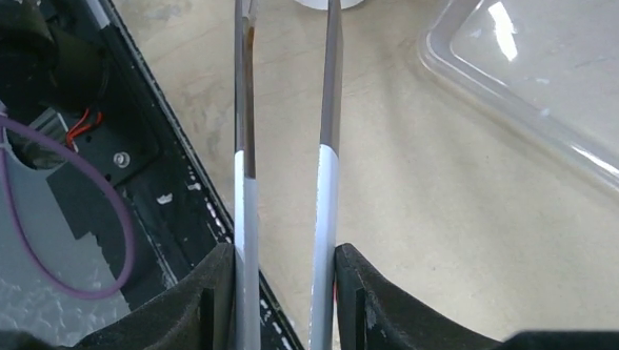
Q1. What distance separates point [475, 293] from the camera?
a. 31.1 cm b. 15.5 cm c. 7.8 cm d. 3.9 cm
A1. a

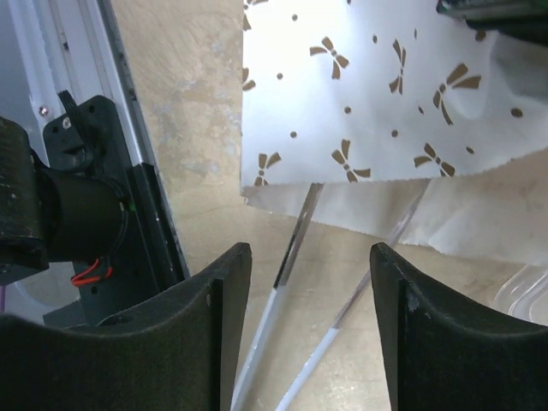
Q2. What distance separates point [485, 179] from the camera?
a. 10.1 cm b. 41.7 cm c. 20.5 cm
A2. c

